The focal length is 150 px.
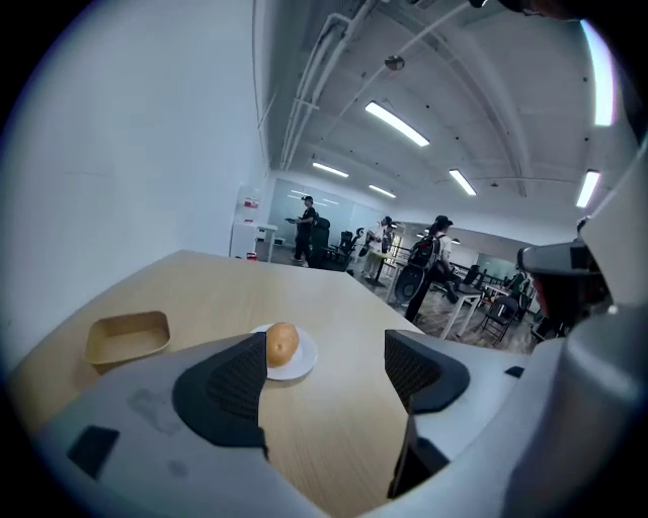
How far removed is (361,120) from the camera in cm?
258.8

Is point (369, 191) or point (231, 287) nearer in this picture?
point (231, 287)

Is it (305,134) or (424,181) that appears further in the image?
(424,181)

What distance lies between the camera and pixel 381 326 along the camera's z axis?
456 mm

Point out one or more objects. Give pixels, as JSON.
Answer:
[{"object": "tray", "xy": [128, 336]}, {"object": "food", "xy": [284, 345]}]

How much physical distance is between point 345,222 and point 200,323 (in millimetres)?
5390

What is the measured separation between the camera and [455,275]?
1393mm

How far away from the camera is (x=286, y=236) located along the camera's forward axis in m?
4.96

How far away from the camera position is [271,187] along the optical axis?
4502 millimetres

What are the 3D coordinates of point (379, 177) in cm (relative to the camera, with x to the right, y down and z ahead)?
(199.4, -303.1, 512.5)

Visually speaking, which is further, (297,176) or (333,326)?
(297,176)

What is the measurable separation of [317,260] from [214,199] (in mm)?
1446

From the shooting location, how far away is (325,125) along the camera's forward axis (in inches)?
121.59

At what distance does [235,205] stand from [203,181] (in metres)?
0.92

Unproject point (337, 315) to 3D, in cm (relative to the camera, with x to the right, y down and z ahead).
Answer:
(3.9, 18.4, 47.8)

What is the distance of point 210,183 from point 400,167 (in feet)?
16.65

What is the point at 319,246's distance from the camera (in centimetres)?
221.3

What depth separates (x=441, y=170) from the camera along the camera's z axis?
10.713ft
